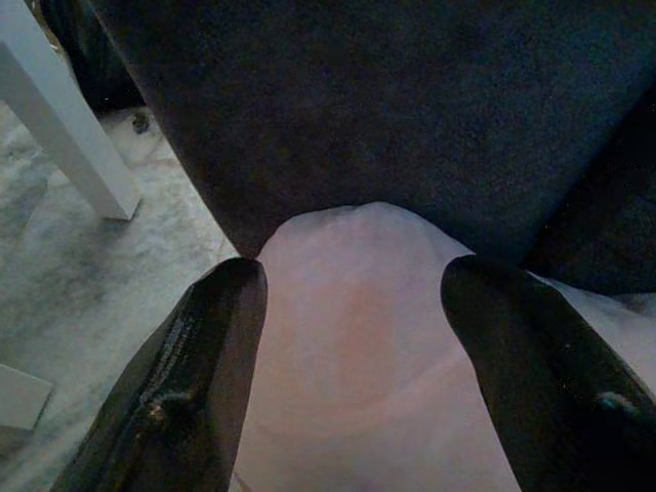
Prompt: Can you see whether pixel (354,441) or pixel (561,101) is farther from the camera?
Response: That would be pixel (354,441).

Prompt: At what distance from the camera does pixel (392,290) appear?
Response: 8 in, roughly.

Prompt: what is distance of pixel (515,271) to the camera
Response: Its depth is about 3 in.

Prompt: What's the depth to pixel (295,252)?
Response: About 9 in from the camera.

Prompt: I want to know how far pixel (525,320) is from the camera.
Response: I'd estimate 3 in.

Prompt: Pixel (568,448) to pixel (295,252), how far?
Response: It's about 7 in.

